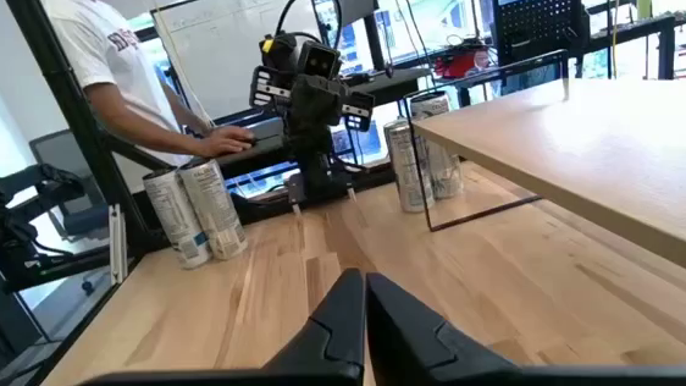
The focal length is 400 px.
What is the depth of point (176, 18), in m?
3.16
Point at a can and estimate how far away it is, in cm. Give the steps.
Location: (187, 237)
Edges: (156, 172), (200, 264)
Span in pixels = √((200 − 156)² + (264 − 172)²) = 102 px
Real span ≈ 15.9 cm
Depth = focal length × real span ÷ span in pixels = 400 × 15.9 ÷ 102 = 62.4 cm
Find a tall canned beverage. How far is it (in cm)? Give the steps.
Location: (396, 130)
Edges: (400, 118), (421, 210)
Span in pixels = √((421 − 400)² + (210 − 118)²) = 94 px
Real span ≈ 13.9 cm
Depth = focal length × real span ÷ span in pixels = 400 × 13.9 ÷ 94 = 59.1 cm
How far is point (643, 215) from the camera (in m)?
0.17
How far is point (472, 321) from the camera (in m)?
0.35
